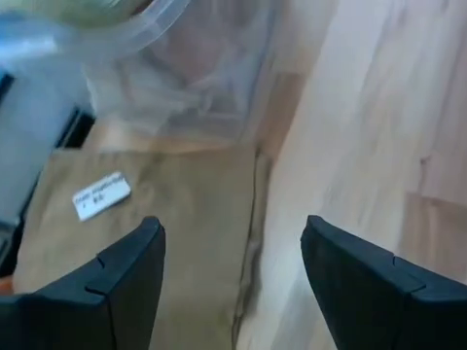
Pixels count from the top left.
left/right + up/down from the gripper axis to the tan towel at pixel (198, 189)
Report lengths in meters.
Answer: left: 0.014 and down: 0.043
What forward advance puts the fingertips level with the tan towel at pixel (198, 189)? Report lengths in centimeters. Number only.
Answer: 14.9
